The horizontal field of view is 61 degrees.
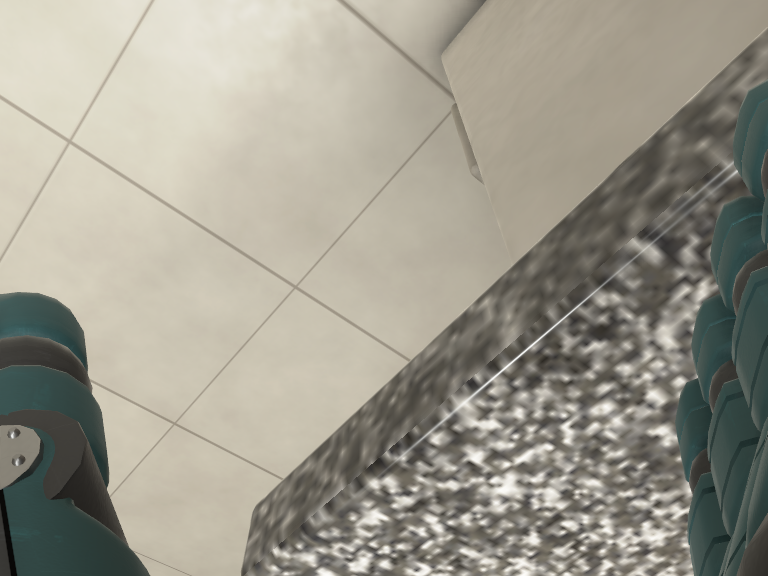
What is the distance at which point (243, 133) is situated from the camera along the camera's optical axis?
1.07 metres

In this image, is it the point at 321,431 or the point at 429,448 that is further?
the point at 321,431

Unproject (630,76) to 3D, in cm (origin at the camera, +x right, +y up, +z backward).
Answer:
(18.3, 15.7, -49.0)

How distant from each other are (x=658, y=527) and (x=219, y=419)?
122.7 centimetres

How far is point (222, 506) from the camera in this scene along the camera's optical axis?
156.5 centimetres

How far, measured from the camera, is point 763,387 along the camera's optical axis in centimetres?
11.8

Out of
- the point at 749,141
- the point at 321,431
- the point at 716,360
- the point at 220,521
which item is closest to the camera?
the point at 749,141

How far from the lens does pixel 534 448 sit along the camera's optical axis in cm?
26.7

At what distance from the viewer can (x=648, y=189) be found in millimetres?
225

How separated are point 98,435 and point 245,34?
37.73 inches

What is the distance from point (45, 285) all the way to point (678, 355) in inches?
48.32

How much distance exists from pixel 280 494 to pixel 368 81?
817mm

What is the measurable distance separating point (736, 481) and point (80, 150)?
1.14 metres

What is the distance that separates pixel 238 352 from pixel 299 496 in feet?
3.39

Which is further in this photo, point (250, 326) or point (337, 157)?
point (250, 326)

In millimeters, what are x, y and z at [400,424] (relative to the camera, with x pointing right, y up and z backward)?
(7, -57, -273)

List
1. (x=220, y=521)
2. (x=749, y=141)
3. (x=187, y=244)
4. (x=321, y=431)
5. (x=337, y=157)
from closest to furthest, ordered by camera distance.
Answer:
(x=749, y=141) < (x=337, y=157) < (x=187, y=244) < (x=321, y=431) < (x=220, y=521)

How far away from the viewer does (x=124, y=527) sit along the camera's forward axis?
1.60m

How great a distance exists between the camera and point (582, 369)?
24.4 centimetres

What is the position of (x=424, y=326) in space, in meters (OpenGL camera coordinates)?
(0.079, -0.075, -1.285)

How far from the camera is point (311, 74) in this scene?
3.347 ft

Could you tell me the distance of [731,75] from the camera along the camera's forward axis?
0.731 feet

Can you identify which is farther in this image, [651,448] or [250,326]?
[250,326]
